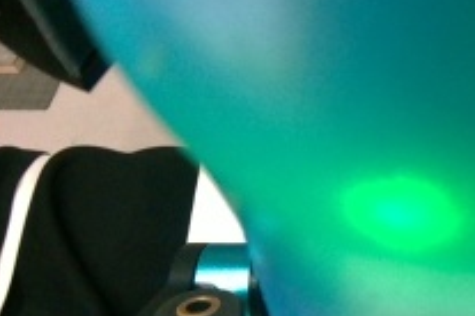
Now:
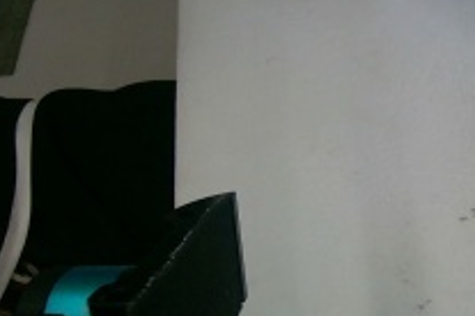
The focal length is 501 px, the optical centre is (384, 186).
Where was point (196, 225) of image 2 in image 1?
on the gripper
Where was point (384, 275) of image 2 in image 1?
out of view
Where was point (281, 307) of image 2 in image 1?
out of view
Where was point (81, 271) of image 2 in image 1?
on the gripper
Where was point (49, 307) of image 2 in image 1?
on the gripper
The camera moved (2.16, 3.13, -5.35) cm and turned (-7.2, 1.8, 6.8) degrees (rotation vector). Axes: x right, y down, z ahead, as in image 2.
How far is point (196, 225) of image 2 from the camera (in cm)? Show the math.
In image 1: it moves with the camera, so can't triangulate
Estimated depth ≈ 8.3 cm
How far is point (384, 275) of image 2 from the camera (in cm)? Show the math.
In image 1: out of view, so can't triangulate
Estimated depth ≈ 25.2 cm
